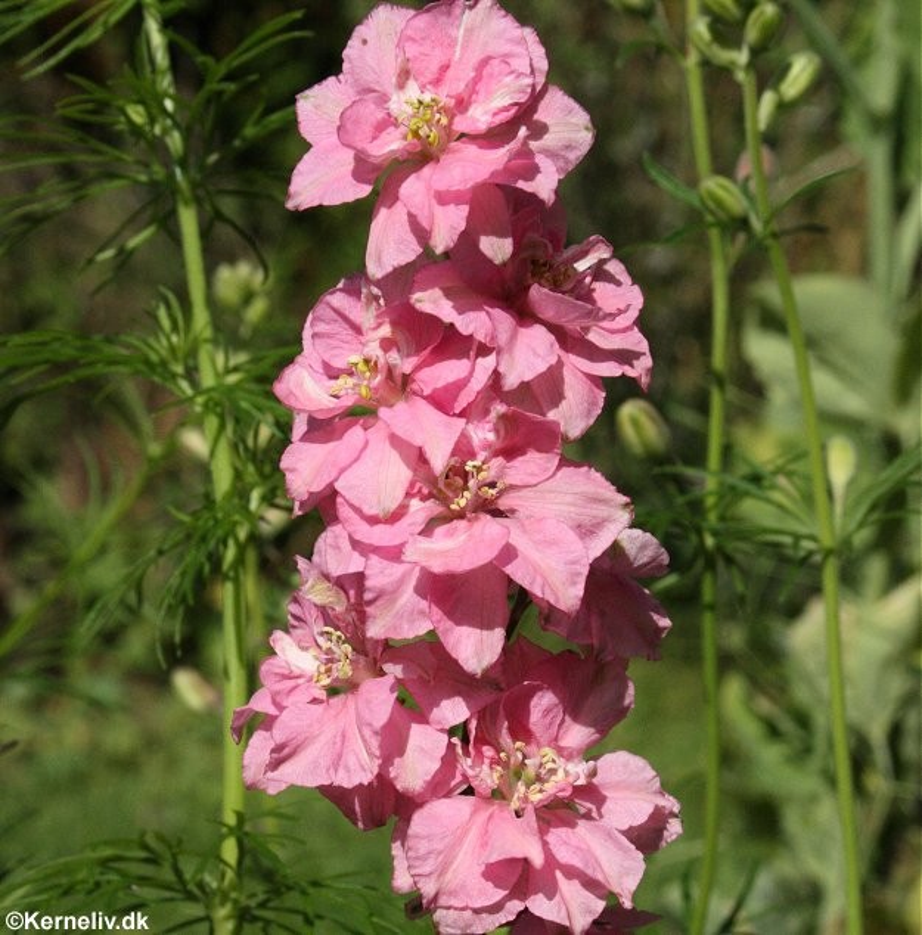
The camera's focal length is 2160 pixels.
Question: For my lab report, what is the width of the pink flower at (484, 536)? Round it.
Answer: about 3 cm

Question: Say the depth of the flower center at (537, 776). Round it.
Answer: about 29 cm

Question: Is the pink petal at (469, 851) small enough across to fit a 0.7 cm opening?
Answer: no

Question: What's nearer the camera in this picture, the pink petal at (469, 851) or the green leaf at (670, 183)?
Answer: the pink petal

